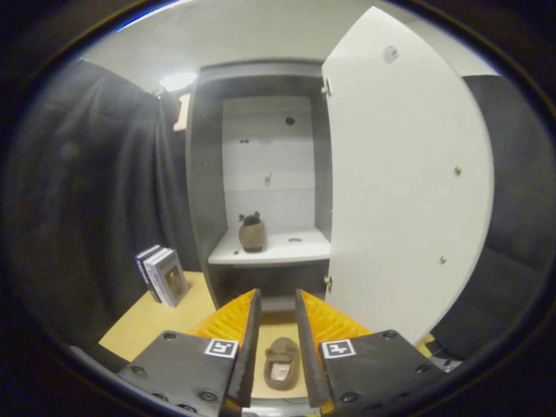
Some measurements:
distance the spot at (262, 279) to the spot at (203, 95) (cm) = 76
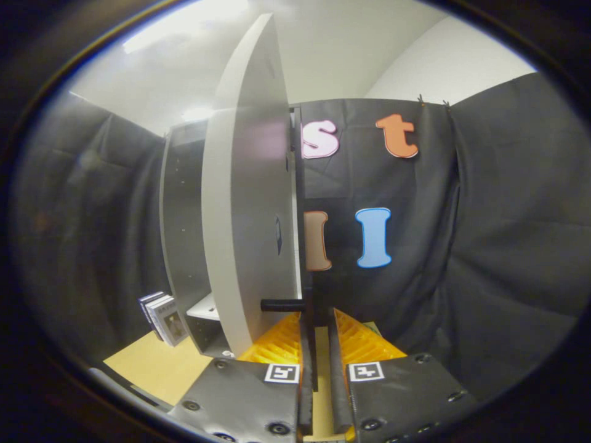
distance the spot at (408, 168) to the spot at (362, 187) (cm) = 27
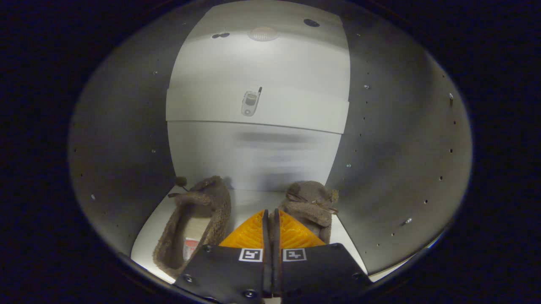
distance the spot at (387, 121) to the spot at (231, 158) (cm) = 27
